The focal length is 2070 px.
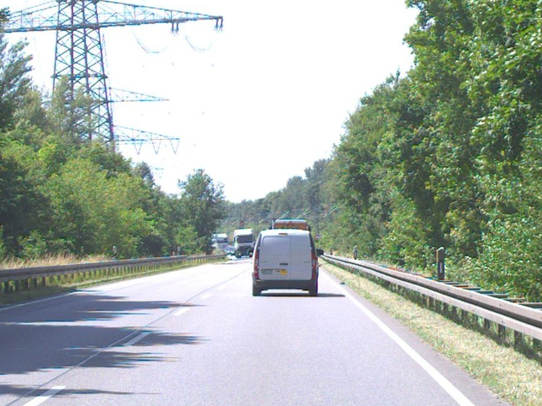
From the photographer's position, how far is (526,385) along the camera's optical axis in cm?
1958

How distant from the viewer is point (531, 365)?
22.7 m

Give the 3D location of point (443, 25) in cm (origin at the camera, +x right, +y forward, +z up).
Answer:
(488, 5850, 499)

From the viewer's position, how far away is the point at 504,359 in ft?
77.5

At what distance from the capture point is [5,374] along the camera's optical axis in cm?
2221

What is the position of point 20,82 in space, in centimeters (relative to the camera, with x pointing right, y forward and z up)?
(-645, 5339, 307)

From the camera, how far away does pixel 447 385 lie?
20915mm

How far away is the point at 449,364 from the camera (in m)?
24.2

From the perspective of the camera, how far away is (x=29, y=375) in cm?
2217

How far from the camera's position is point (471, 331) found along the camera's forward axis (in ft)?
99.4

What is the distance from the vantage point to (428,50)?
57.6m
